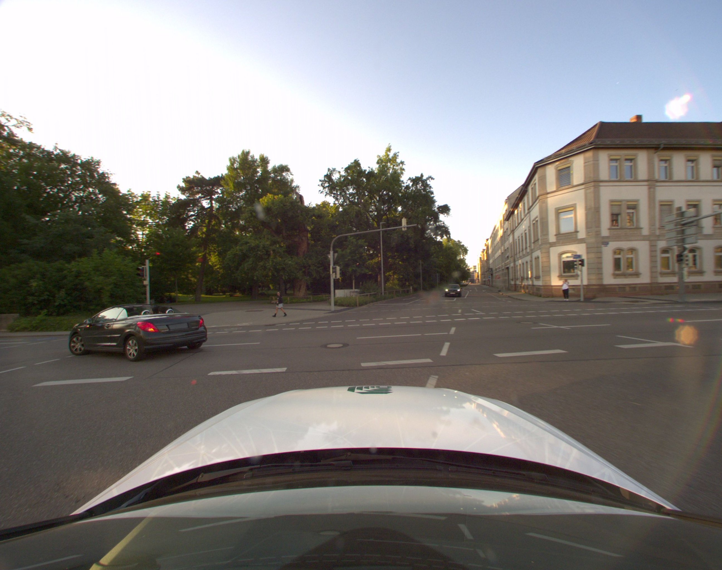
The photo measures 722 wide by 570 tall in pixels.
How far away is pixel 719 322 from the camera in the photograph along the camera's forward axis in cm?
923

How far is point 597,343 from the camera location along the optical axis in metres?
6.62

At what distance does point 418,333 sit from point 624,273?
22940mm

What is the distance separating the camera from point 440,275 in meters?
67.5

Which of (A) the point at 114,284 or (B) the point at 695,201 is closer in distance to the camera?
(A) the point at 114,284

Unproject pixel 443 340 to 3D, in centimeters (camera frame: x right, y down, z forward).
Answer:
(221, 161, 773)

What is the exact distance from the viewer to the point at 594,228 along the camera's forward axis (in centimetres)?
2164

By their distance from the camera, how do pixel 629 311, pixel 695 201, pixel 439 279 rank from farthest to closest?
pixel 439 279, pixel 695 201, pixel 629 311

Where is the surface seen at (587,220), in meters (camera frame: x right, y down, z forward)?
(18.02, -5.03, 21.94)

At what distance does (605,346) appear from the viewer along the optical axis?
628 cm

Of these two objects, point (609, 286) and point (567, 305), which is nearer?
point (567, 305)

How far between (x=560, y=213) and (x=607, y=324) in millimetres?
18213

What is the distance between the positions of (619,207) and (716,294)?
30.5 ft

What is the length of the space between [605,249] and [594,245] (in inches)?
39.8

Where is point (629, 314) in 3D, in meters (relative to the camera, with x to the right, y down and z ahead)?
(11.77, 1.39, 12.07)

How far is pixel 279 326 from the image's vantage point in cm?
1298

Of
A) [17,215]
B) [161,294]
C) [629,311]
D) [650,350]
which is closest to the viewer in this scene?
[650,350]

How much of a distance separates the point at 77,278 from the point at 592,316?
2670 centimetres

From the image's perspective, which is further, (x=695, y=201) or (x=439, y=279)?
(x=439, y=279)

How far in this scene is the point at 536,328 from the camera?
9.05 metres

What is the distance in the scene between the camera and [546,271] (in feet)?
80.4

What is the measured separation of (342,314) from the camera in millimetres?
17039

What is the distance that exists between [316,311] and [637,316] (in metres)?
16.9
